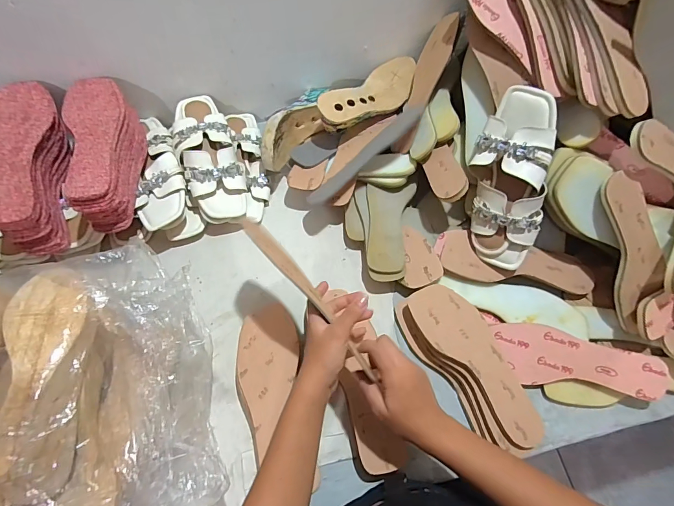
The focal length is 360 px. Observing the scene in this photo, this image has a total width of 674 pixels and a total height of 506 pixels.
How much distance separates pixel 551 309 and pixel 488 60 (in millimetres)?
388

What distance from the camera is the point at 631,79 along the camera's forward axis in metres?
0.452

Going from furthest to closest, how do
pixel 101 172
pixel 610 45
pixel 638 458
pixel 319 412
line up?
pixel 638 458, pixel 101 172, pixel 610 45, pixel 319 412

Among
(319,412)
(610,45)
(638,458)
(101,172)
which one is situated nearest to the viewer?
(319,412)

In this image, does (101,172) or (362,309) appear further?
(101,172)

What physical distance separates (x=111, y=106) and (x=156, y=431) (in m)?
0.478

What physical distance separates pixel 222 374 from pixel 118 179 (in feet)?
1.064

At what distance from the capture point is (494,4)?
0.518 metres

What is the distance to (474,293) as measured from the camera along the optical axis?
1.879ft

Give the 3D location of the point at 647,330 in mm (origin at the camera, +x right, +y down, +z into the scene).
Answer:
(426, 106, 499)

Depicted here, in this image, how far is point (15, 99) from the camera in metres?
0.556

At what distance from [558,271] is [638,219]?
0.404 feet

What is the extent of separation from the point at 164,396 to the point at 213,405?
0.432 ft

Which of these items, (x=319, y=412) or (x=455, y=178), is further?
(x=455, y=178)

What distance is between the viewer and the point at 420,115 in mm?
607

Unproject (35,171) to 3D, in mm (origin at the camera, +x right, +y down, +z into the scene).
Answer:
(-448, -121, 541)

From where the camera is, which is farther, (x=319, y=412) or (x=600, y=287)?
(x=600, y=287)

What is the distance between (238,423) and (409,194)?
1.461 ft

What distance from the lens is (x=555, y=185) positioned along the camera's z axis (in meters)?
0.506

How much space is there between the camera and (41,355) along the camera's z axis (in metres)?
0.353

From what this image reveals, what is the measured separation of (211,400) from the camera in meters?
0.534

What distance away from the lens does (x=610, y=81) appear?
1.462ft

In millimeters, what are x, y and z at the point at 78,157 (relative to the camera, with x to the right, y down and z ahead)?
(-366, -135, 516)
